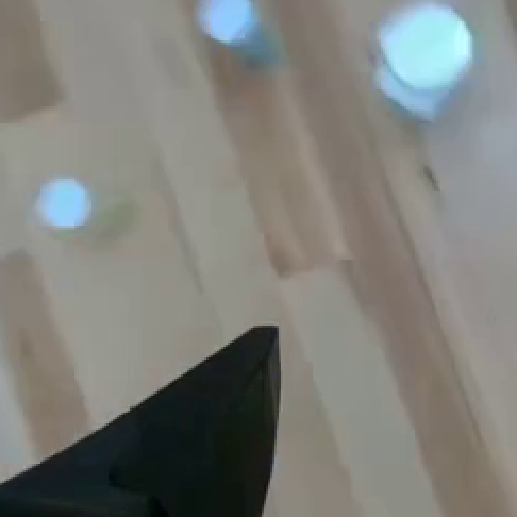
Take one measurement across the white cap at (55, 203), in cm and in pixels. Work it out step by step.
Real size ~ 2.8 cm
Edges: (37, 203), (90, 203)
Size in the image = 90 - 37 = 53 px
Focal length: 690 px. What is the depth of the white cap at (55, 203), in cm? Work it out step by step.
Distance = focal length * real size / size in the image = 690 * 2.8 / 53 = 36.5 cm
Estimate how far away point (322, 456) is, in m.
0.40
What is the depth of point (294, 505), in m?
0.40
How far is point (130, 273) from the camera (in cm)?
41.2
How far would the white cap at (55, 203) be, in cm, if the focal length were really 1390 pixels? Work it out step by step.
Distance = focal length * real size / size in the image = 1390 * 2.8 / 53 = 73.4 cm
